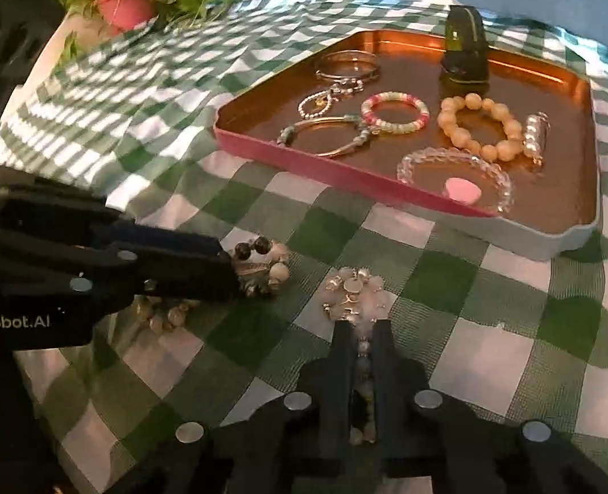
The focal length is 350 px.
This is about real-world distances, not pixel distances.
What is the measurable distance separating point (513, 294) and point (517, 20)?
47.4cm

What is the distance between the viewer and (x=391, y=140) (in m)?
0.209

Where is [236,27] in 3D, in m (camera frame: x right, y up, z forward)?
(-0.129, 0.365, 0.500)

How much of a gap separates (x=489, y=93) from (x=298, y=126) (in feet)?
0.536

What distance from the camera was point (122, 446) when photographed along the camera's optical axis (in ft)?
0.362

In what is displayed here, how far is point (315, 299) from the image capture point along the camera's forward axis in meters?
0.141

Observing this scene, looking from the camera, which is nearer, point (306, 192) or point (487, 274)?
point (487, 274)

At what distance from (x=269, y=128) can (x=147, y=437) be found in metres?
0.207

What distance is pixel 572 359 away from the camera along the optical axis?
0.318 feet

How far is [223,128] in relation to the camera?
0.241 meters

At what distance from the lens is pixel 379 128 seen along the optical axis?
8.41 inches

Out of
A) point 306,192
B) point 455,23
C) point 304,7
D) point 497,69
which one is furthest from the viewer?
point 304,7

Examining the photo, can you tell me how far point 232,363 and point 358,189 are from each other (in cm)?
10.4

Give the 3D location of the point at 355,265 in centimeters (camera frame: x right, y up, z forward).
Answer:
(2.2, -0.8, 14.9)

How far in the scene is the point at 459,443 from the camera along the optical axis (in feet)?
0.195

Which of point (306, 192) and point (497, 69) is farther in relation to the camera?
point (497, 69)

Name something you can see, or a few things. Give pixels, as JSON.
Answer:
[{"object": "pale clear-bead bracelet", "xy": [356, 292]}]

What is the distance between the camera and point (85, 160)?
27.7 cm
